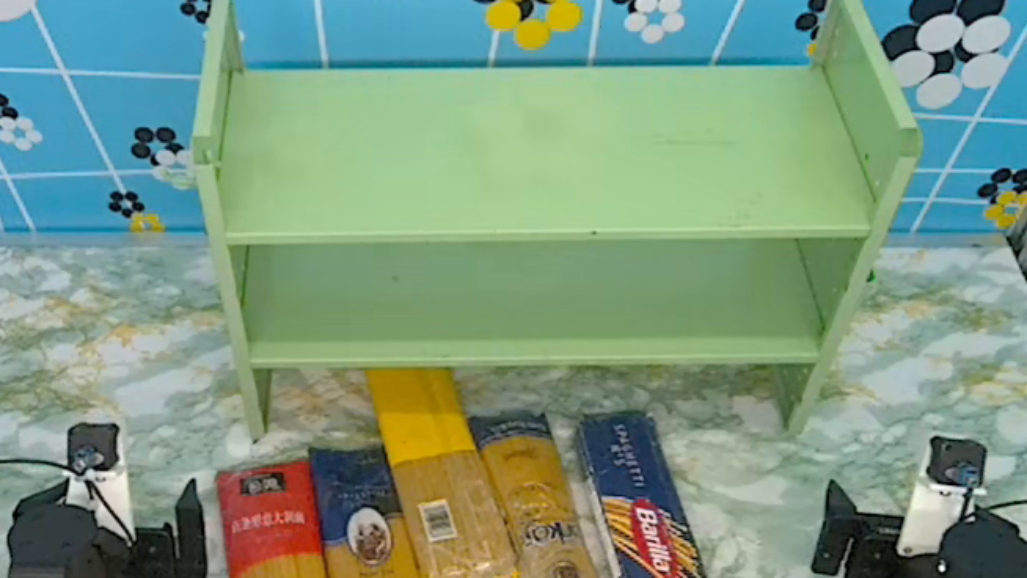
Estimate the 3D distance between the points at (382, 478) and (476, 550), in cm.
11.0
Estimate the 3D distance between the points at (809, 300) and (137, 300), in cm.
64.9
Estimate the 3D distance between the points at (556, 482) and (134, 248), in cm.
52.8
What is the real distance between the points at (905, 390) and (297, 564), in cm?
60.1
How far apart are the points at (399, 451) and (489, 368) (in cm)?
14.1
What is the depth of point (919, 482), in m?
0.827
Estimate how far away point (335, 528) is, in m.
0.985
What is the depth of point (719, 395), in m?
1.099
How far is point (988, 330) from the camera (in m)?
1.146
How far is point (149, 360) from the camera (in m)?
1.130
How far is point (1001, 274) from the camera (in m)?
1.199
